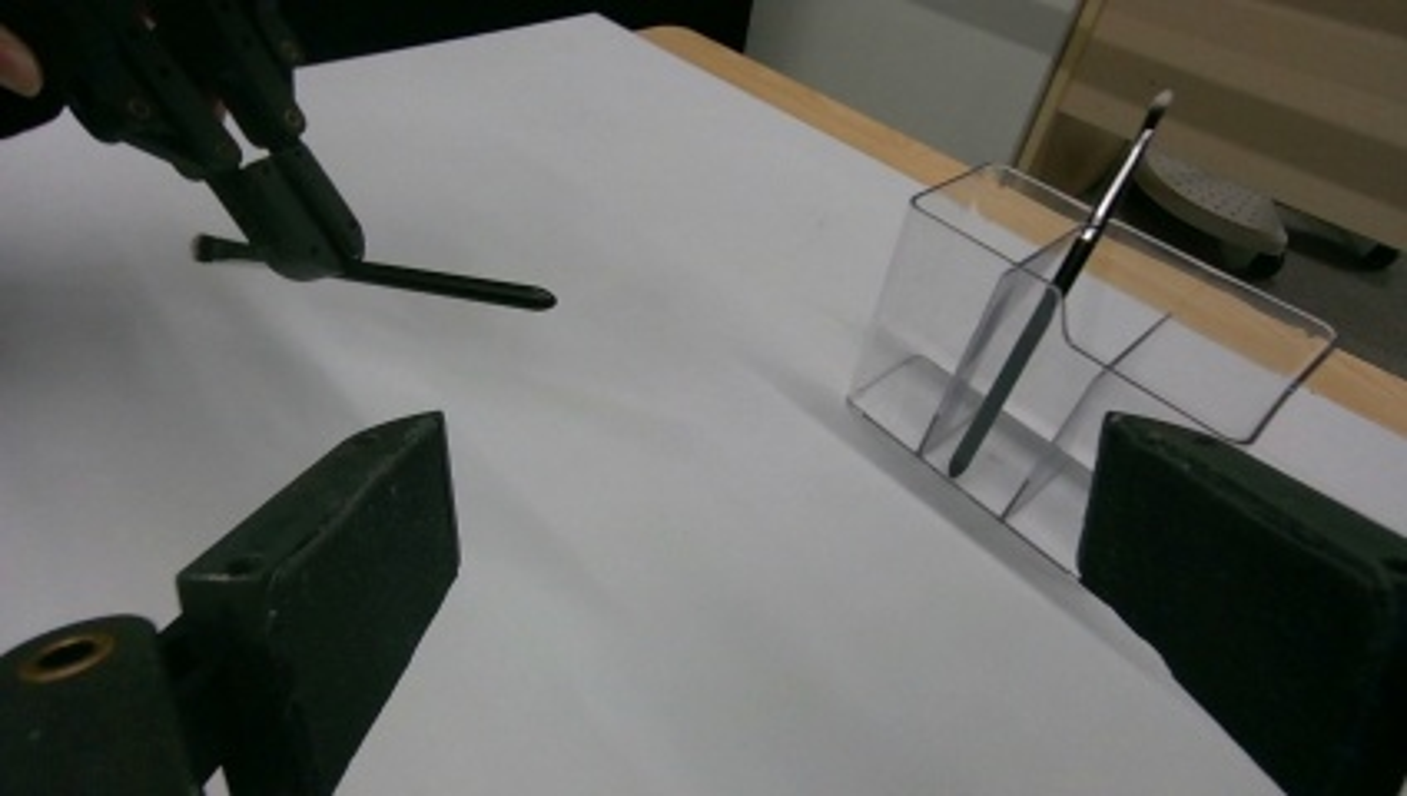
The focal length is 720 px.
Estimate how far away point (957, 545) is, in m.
0.273
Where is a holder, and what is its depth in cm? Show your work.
Position in the image: (1176, 346)
Opposite edges: (1003, 515), (1141, 235)
Span in pixels = √((1141 - 1003)² + (515 - 235)²) = 312 px
Physical span ≈ 11.2 cm
Distance from the camera = focal length · physical span / span in pixels = 720 · 11.2 / 312 = 25.8 cm
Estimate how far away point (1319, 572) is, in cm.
6.4
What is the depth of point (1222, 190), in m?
1.674
